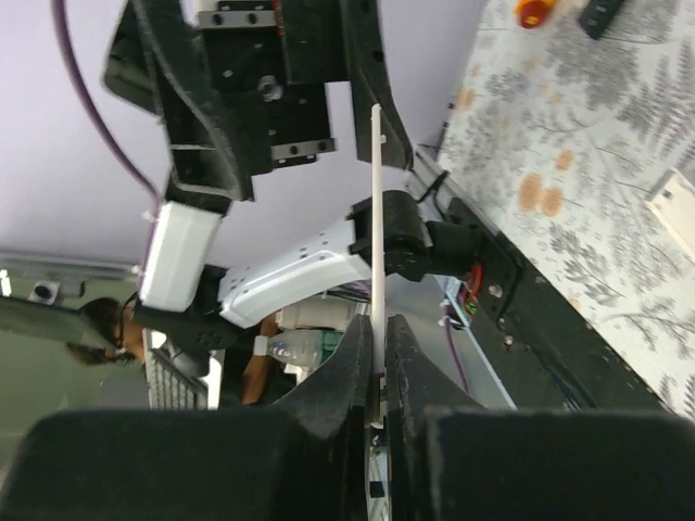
In this image, the depth of the spot at x=644, y=393 is roughly 305 millimetres.
In this image, the depth of the spot at x=116, y=193 is roughly 784 millimetres.
In this image, the depth of the spot at x=419, y=398 is roughly 79 millimetres.
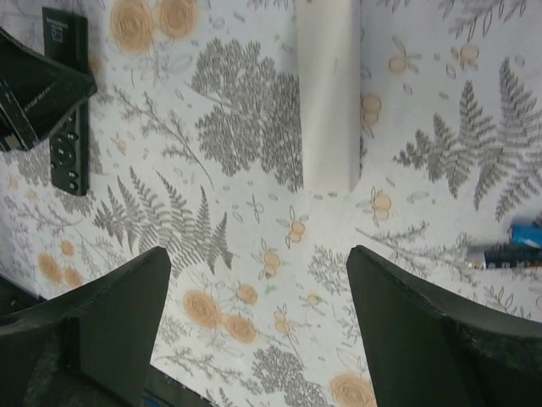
In this image, the depth of the spot at x=533, y=289 is roughly 210 millimetres.
In this image, the depth of the spot at x=112, y=300 is roughly 92 millimetres.
In this image, the depth of the spot at x=483, y=51 is roughly 182 millimetres.
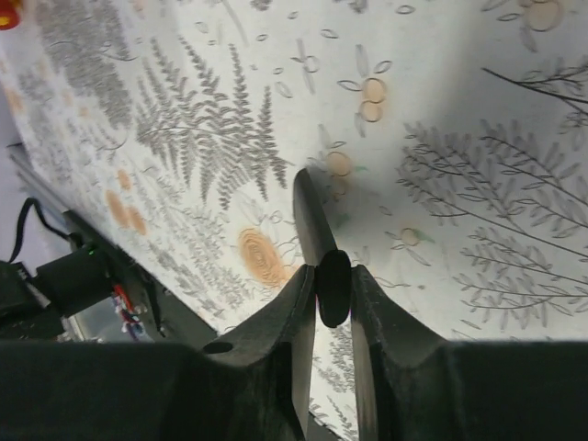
In this image, the depth of the spot at x=141, y=192 is roughly 339 millimetres.
In this image, the depth of the spot at x=147, y=197 is roughly 335 millimetres.
In this image, the depth of the spot at x=500, y=140 is roughly 118 millimetres.
